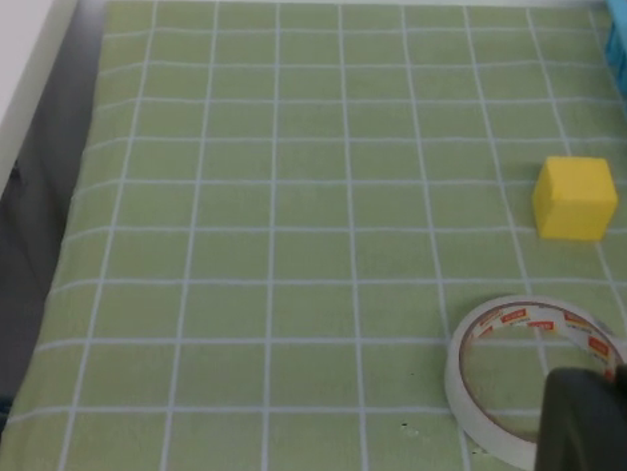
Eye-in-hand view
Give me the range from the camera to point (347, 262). About 505 millimetres
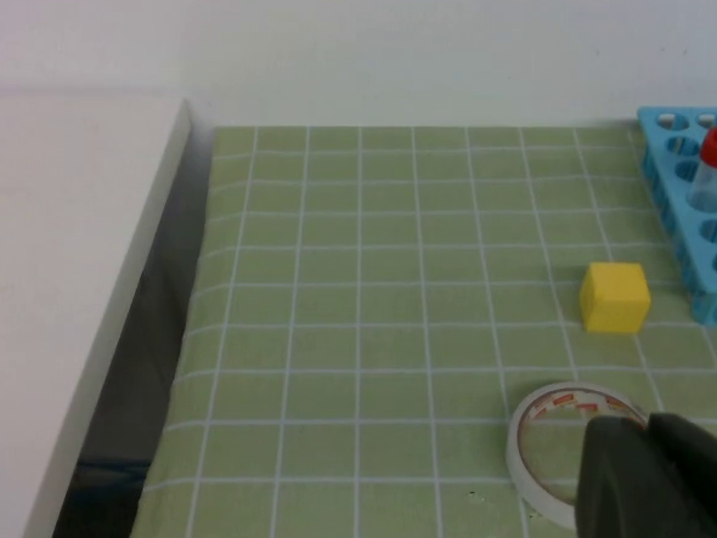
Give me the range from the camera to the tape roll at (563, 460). About 476 millimetres
